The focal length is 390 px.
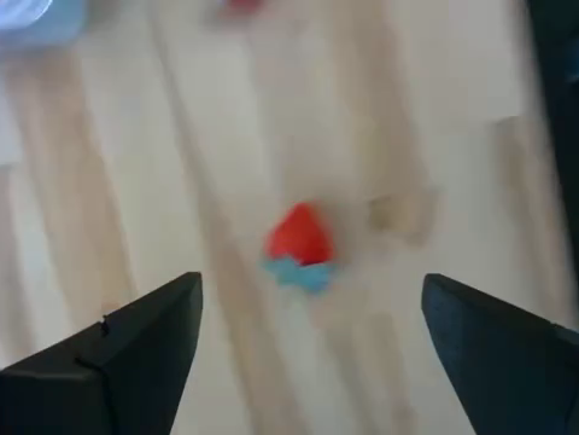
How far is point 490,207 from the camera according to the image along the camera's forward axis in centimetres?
20.3

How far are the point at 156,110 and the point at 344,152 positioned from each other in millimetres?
97

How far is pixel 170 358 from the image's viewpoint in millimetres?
82

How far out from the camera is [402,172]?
20.1 centimetres

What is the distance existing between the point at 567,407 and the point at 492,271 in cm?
15.9

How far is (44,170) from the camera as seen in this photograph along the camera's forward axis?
0.195m

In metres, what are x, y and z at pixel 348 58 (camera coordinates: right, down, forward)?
(0.029, -0.079, 0.196)

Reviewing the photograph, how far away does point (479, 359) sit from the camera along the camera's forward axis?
82 mm

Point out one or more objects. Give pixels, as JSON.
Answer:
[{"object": "loose strawberry", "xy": [300, 236]}]

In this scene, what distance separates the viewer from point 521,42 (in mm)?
197

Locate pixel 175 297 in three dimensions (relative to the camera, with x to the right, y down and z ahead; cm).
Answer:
(-2.5, 1.8, 8.6)

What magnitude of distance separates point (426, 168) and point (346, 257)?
0.200ft

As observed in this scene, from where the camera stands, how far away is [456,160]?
0.659 ft

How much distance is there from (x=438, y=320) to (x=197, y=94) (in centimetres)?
15.5

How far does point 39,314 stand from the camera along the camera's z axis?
195 millimetres
